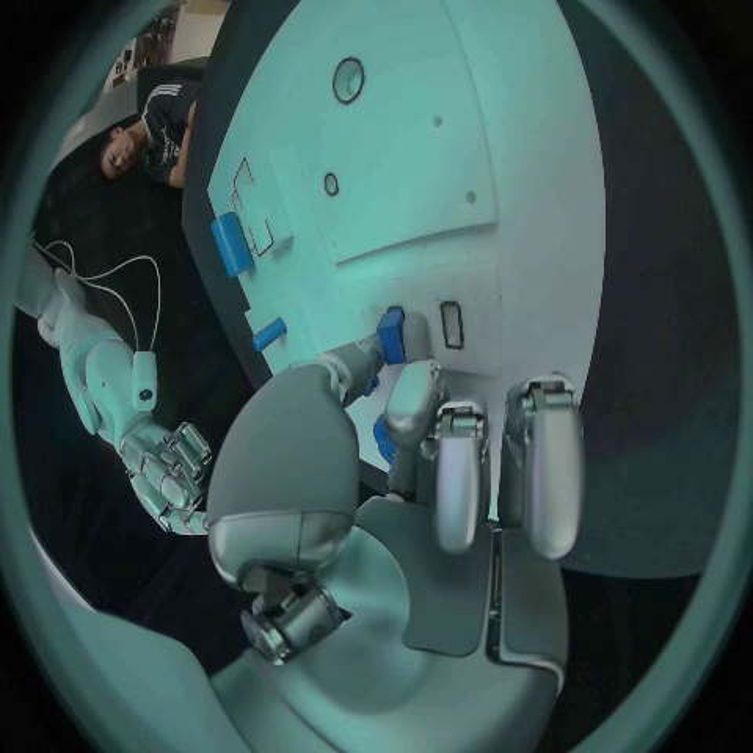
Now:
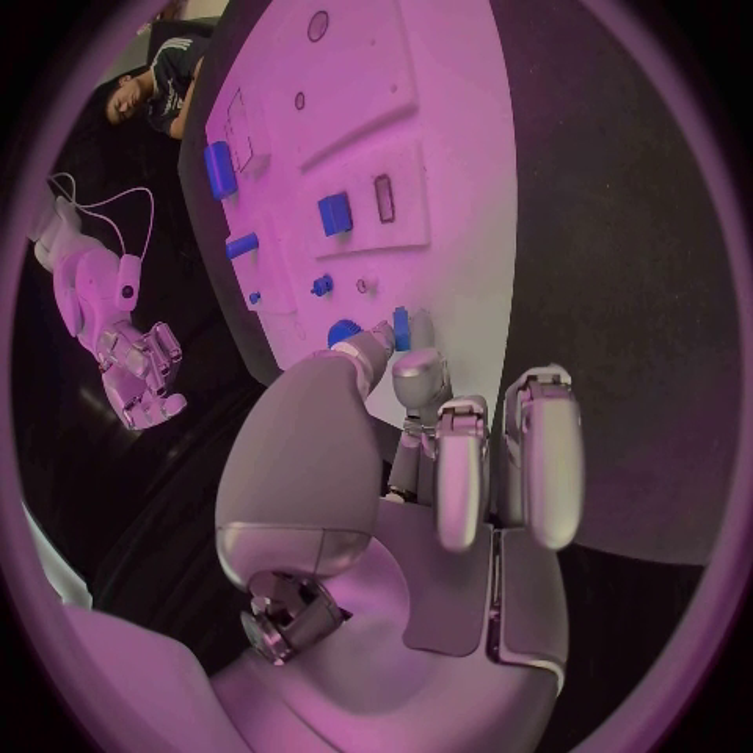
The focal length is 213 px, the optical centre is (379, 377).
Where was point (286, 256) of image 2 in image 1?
[321, 347]
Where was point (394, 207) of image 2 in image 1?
[463, 336]
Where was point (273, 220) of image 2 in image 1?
[303, 309]
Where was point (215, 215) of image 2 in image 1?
[229, 281]
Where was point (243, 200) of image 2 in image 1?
[263, 279]
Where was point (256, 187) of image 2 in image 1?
[278, 269]
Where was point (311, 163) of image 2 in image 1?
[352, 262]
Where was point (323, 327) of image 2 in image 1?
[368, 416]
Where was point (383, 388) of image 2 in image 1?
hidden
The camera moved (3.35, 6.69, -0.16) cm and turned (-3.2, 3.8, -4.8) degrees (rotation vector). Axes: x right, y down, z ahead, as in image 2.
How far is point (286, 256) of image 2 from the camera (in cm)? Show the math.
Same point in image 1: (321, 347)
Lens distortion: too large to triangulate
Depth by eye ≈ 21.2 cm
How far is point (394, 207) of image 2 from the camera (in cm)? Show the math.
Same point in image 1: (463, 336)
Lens distortion: too large to triangulate
Depth by eye ≈ 12.3 cm
